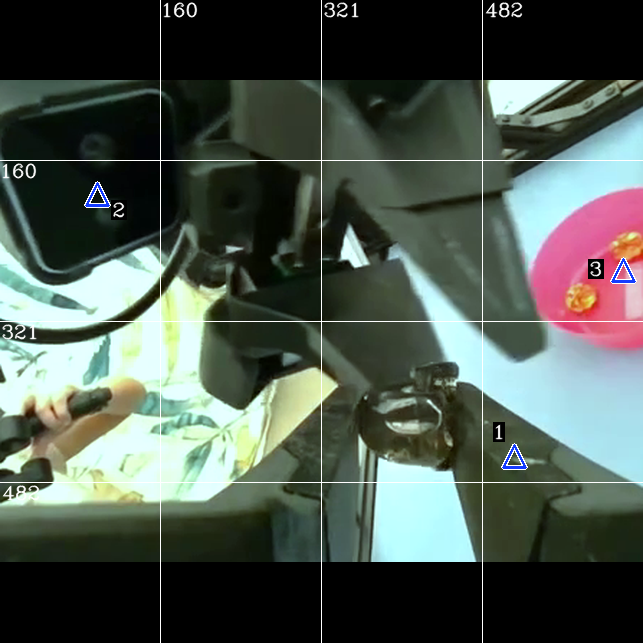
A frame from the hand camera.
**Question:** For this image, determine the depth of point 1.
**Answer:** 0.066 m

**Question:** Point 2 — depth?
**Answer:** 0.122 m

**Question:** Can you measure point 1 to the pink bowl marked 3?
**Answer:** 0.343 m

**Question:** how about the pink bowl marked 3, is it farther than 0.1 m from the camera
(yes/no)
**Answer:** yes

